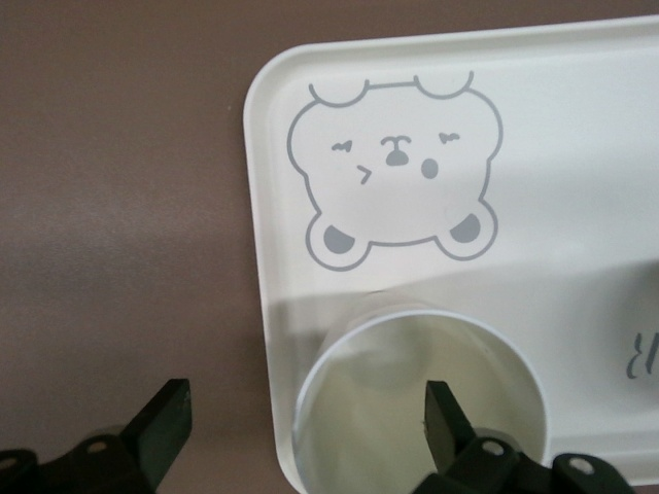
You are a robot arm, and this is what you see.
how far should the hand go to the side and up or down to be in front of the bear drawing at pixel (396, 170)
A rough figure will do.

2 inches to the right / 4 inches up.

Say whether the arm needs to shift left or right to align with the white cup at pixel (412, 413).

Right.

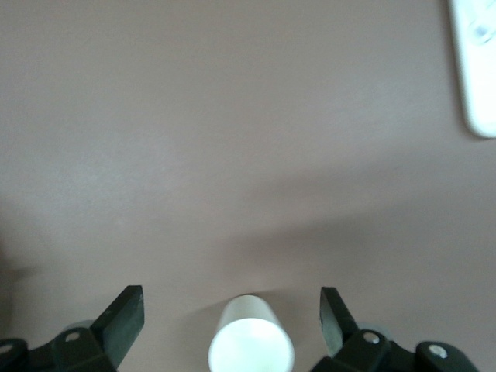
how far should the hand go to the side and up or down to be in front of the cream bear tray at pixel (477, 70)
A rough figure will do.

11 inches to the right / 8 inches up.

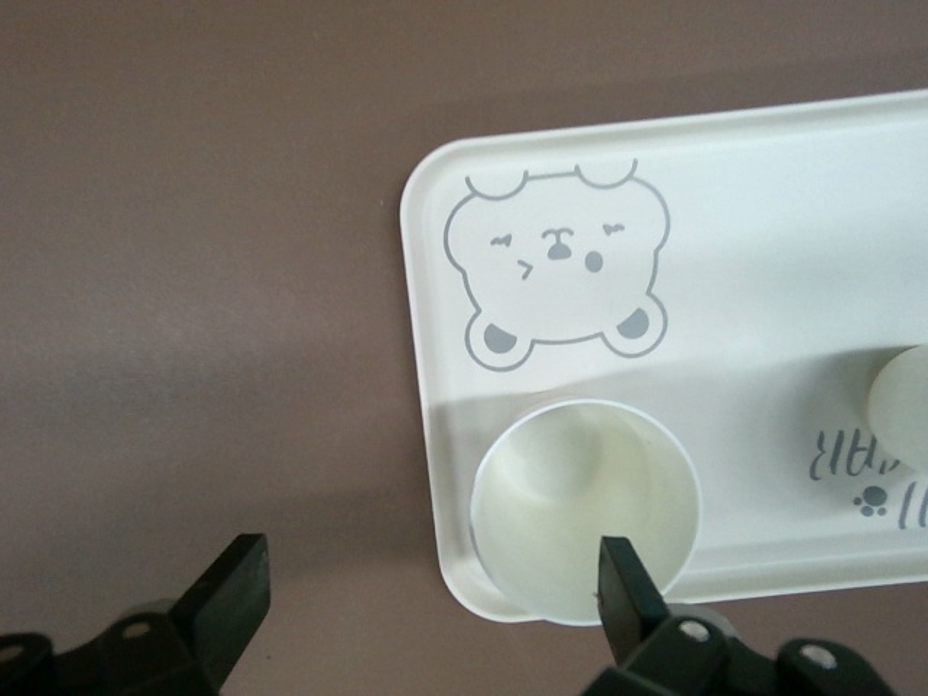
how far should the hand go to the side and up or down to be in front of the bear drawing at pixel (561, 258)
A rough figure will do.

2 inches to the right / 4 inches up.

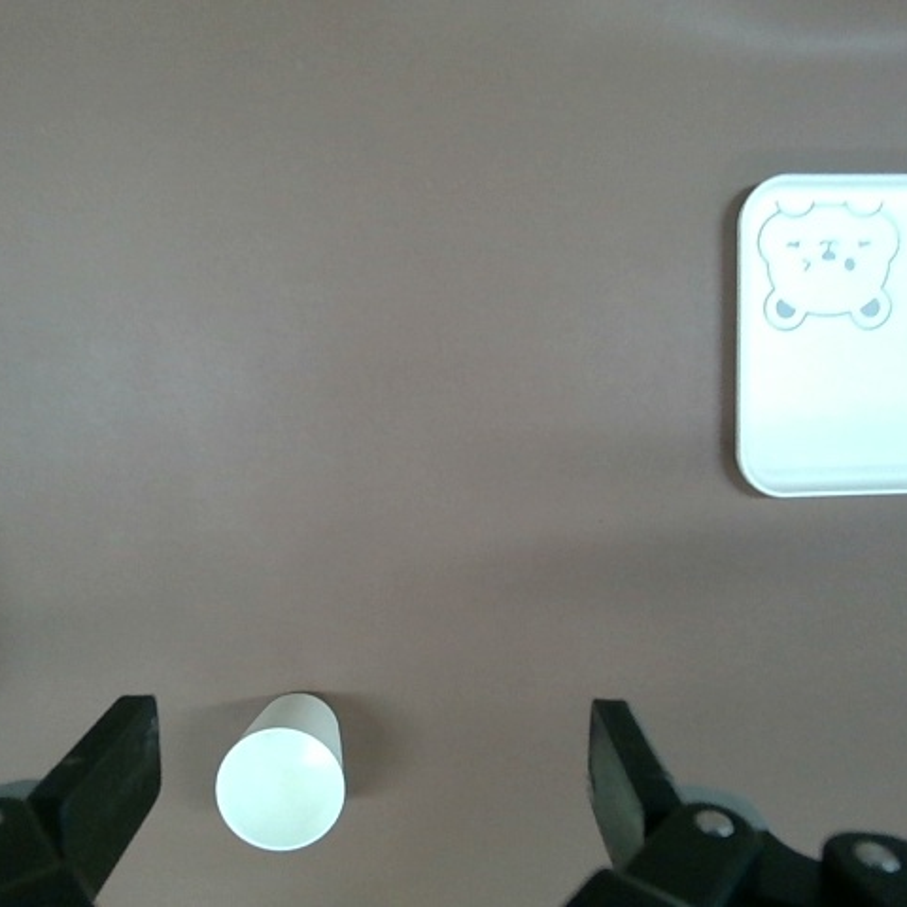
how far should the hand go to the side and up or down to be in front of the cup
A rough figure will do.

3 inches to the left / 6 inches down.

